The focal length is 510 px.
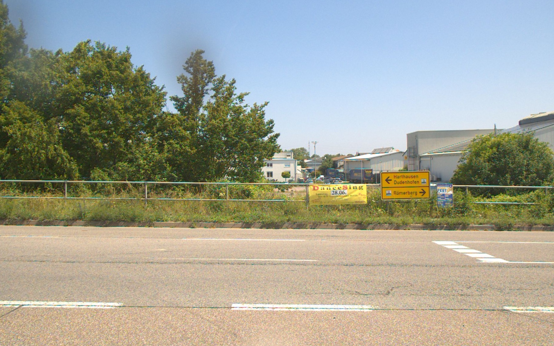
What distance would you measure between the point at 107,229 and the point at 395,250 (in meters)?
8.66

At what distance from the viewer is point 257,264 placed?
884 centimetres

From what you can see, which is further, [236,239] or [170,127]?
[170,127]

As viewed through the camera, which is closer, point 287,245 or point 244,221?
point 287,245

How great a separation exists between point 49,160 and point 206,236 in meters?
11.8

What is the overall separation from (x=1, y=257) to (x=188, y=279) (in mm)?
4294

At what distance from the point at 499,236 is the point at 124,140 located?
15.3m

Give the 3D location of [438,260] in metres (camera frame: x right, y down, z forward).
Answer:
(2.90, 1.51, 9.19)

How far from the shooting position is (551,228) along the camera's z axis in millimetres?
15981

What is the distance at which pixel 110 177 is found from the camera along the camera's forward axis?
73.1ft

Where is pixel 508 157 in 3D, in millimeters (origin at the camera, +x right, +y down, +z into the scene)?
(13326, -835, 29355)

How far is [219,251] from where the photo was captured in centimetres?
1007

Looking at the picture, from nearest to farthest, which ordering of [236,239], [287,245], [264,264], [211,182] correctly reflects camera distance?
[264,264], [287,245], [236,239], [211,182]

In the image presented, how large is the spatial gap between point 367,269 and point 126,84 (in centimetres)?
1775

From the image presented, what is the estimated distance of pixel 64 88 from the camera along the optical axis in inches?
846

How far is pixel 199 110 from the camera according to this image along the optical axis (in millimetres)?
22768

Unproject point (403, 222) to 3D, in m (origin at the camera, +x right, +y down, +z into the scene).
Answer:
(3.97, 1.46, 16.03)

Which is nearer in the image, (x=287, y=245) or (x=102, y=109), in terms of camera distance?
(x=287, y=245)

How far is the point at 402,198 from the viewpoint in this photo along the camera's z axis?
62.3 ft

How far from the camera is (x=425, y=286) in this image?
7157 millimetres

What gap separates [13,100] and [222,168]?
37.7 feet

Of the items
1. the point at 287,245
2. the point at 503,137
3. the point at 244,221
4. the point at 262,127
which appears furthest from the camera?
the point at 503,137

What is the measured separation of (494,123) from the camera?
60300 mm
